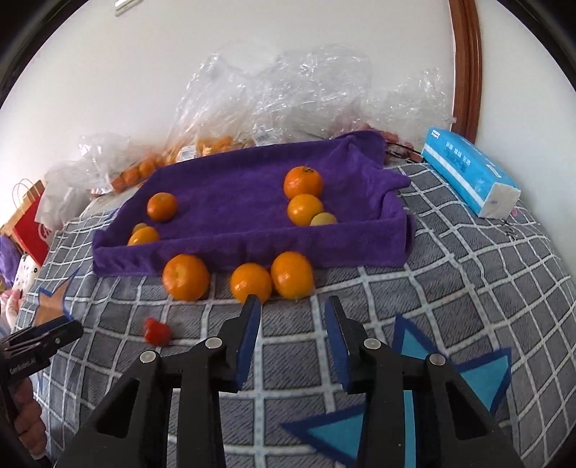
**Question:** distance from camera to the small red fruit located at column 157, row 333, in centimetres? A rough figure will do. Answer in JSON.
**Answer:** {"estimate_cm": 13}

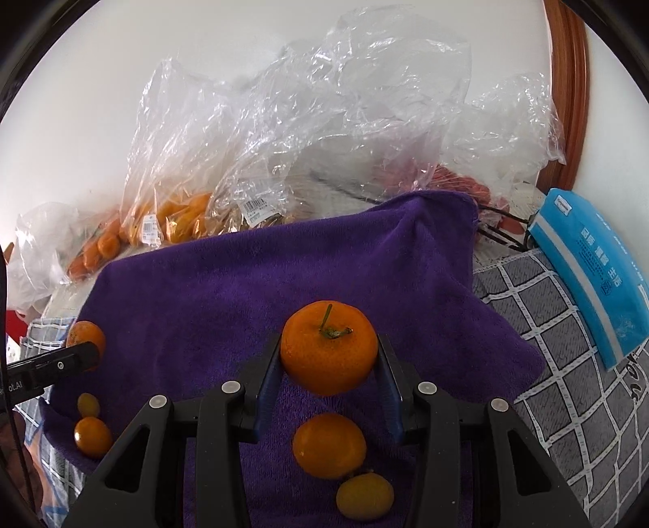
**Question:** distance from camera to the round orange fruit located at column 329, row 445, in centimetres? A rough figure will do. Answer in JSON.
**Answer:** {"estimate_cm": 9}

